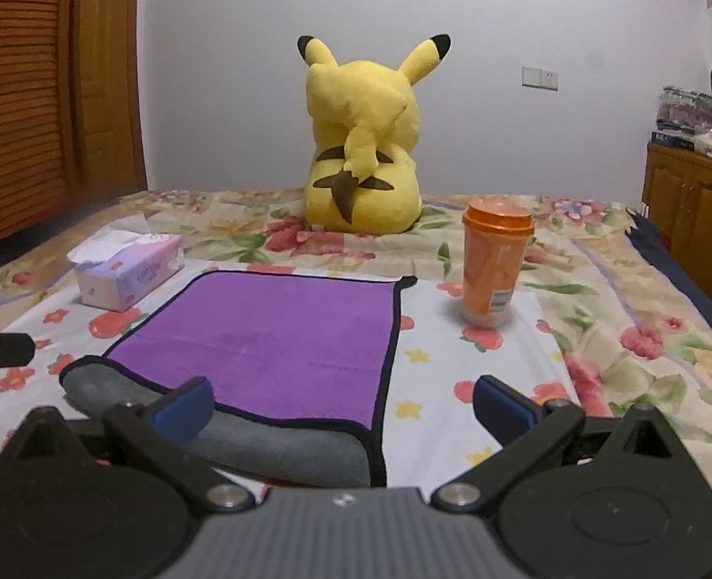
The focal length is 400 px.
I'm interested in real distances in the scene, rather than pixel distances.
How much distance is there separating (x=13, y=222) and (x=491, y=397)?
1048 mm

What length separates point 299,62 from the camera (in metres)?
1.549

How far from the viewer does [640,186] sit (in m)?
1.489

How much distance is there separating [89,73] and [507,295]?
1.932 meters

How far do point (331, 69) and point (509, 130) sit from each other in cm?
116.2

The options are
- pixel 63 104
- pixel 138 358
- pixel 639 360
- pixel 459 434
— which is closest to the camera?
pixel 459 434

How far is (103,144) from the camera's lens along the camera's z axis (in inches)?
59.46

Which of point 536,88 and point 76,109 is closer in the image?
point 76,109

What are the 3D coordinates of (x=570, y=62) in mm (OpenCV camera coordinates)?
(949, -993, 1330)

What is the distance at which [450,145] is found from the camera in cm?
161.7

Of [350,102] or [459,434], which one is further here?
[350,102]

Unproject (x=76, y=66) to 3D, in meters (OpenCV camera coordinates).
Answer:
(-0.758, -0.610, 0.742)

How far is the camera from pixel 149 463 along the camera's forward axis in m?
0.063

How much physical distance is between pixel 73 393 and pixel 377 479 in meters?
0.276

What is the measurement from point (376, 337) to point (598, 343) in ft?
0.927

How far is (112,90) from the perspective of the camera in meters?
1.480

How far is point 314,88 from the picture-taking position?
674 millimetres

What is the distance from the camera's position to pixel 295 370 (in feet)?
1.180

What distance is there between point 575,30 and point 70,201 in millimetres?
2010

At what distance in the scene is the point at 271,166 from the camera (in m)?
1.793

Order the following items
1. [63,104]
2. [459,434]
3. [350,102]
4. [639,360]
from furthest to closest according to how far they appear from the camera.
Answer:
[63,104] > [350,102] > [639,360] > [459,434]

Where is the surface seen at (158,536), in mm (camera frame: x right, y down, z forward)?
(-27, 35, 42)

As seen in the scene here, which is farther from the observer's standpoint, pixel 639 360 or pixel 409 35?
pixel 409 35
